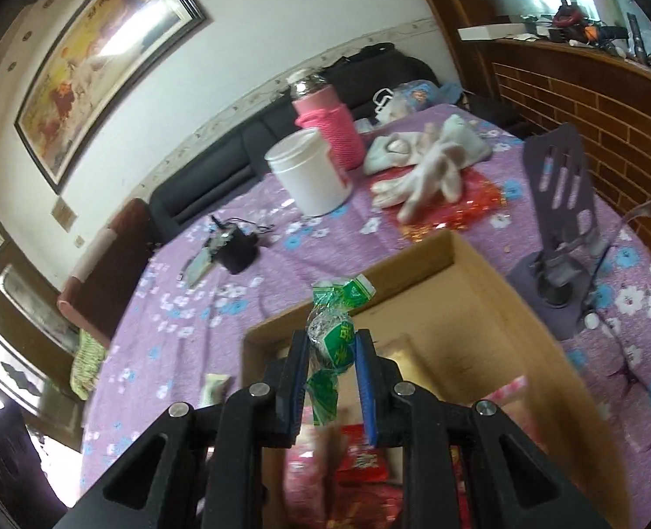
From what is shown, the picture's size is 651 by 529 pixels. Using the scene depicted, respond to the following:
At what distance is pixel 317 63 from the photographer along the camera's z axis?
3.949ft

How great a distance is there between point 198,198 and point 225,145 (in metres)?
0.36

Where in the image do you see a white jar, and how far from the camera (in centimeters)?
(312, 174), 33.3 centimeters

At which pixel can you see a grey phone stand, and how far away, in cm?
(557, 244), 11.2 cm

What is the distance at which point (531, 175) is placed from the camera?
0.10 meters

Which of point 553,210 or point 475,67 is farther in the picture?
point 475,67

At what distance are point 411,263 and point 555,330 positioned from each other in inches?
5.13

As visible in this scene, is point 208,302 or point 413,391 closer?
point 413,391

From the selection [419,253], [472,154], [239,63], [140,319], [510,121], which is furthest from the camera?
[239,63]

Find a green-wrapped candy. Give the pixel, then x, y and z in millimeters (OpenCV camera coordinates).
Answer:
(334, 323), at (4, 26, 116)

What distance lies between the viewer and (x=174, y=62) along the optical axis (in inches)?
42.32

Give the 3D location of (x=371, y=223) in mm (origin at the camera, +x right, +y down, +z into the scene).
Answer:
(53, -47, 307)

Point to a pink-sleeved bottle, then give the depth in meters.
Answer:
(330, 122), 0.367 meters

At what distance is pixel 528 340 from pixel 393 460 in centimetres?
11.5

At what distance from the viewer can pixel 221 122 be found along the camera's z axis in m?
1.38

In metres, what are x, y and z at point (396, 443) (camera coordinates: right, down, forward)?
(0.020, 0.050, 0.062)

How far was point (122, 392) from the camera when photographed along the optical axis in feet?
1.09

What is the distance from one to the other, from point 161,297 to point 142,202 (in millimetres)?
1569

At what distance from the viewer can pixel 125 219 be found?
139.4 cm

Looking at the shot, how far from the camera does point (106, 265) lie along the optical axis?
117.4cm

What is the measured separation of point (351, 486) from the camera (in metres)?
0.12
